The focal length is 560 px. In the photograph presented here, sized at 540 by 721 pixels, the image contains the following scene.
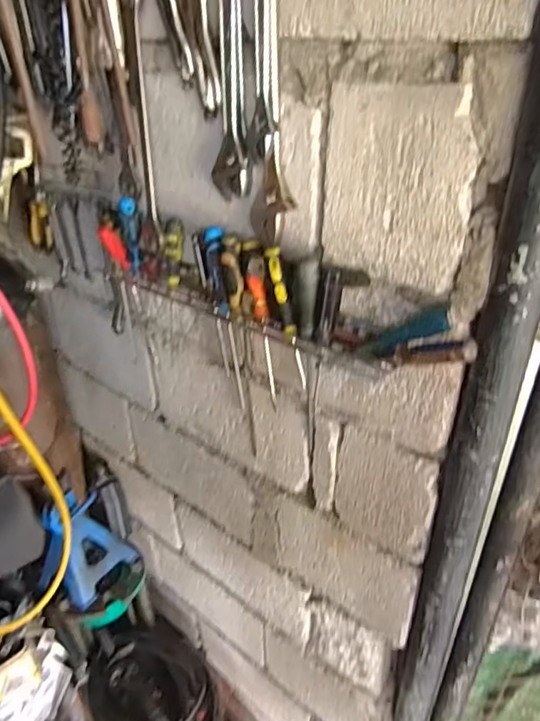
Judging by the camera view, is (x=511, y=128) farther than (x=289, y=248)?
No

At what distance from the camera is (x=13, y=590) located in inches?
51.40

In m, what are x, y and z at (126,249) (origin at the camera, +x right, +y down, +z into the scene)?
(-0.235, -0.178, 0.939)

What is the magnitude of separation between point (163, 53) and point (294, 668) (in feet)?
3.839

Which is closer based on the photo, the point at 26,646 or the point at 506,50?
the point at 506,50

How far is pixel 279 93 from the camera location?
68.1cm

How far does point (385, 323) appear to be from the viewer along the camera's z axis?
2.264 ft

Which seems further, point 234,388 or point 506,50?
point 234,388

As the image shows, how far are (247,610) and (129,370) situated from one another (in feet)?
2.010

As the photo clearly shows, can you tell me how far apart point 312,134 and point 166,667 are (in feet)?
4.033

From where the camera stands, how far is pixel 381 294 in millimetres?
685

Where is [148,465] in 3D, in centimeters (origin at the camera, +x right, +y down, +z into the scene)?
(-28.8, 24.9, 130.2)

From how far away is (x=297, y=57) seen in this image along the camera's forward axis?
0.661 meters

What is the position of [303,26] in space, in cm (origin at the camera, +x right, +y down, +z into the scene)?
(3.4, -34.9, 64.3)

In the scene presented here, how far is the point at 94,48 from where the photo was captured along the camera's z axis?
712 millimetres

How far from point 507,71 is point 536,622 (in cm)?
69.0

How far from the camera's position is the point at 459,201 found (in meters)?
0.590

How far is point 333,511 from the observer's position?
2.938ft

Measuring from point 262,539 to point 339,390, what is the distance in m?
0.428

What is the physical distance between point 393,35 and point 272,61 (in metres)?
0.140

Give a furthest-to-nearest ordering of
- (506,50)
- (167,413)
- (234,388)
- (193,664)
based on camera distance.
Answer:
(193,664)
(167,413)
(234,388)
(506,50)

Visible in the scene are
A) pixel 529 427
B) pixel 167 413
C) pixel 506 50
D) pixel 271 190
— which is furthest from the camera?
pixel 167 413

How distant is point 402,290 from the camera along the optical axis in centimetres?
66.3
